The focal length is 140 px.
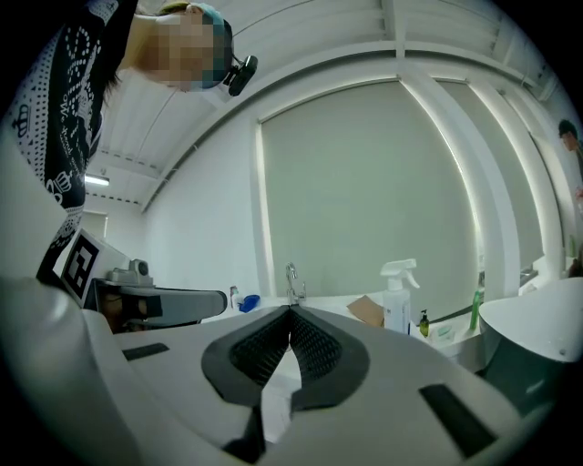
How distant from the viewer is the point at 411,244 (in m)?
0.695

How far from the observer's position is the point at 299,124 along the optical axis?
1.065 meters

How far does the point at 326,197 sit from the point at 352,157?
1.202ft

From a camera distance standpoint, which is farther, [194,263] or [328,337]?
[194,263]

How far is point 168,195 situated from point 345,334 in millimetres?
2756

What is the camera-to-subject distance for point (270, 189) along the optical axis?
1110 mm

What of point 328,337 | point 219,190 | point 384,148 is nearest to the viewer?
point 328,337

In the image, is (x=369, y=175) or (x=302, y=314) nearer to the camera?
(x=302, y=314)

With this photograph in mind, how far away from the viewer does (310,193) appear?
972mm

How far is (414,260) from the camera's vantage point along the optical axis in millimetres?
209

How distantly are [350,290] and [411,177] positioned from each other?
2.842 feet

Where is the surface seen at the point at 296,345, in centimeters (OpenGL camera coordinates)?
(0.2, -8.6, -9.2)

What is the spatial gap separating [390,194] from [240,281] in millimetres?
1190

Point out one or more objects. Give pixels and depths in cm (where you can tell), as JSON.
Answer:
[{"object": "spray bottle", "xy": [397, 296], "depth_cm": 22.7}, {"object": "green bottle", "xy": [475, 309]}]

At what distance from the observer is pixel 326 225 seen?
35.79 inches

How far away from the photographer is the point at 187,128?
1272 millimetres

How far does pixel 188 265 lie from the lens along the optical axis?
1.252 m

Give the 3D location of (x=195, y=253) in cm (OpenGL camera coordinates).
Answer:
(-99.1, -15.8, -119.9)
